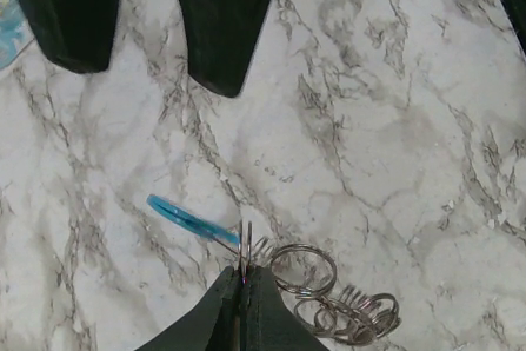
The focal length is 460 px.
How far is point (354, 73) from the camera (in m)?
0.461
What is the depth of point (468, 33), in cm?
44.8
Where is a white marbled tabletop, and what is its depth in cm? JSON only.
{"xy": [417, 108], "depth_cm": 44.4}
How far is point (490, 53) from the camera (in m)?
0.441
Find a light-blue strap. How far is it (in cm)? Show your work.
Location: (187, 218)
Edge pixels: (147, 200), (237, 244)
Size in pixels = √((237 − 147)² + (244 − 200)²) = 100 px
Physical size ≈ 10.5 cm
Distance from the camera = focal length × physical size ÷ size in pixels = 460 × 10.5 ÷ 100 = 48.3 cm
